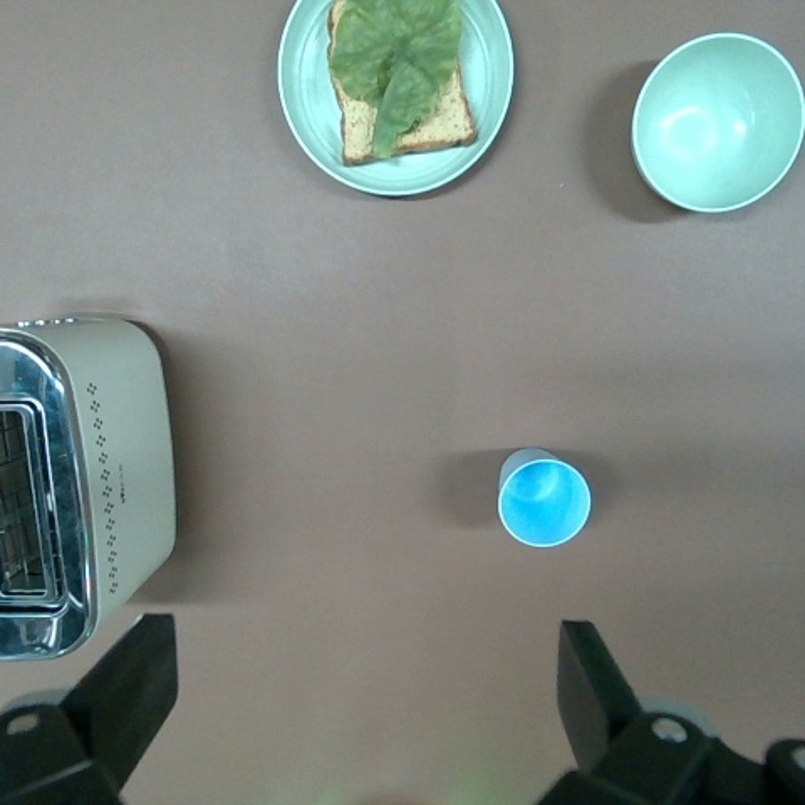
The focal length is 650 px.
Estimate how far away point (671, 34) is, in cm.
55.1
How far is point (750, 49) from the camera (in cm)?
51.3
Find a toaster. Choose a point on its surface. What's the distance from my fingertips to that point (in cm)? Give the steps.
Where the fingertips would meet: at (368, 655), depth ≈ 16.4 cm
Toaster: at (52, 410), depth ≈ 45.4 cm
Forward = object depth - fingertip depth = 45.4 - 16.4 = 29.0 cm
Right of the fingertips ≈ -24.0 cm
Down from the fingertips ≈ -6.2 cm
Straight-line distance = √(forward² + right² + down²) = √(29.0² + (-24.0)² + (-6.2)²) = 38.2 cm
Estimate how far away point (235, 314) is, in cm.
61.1
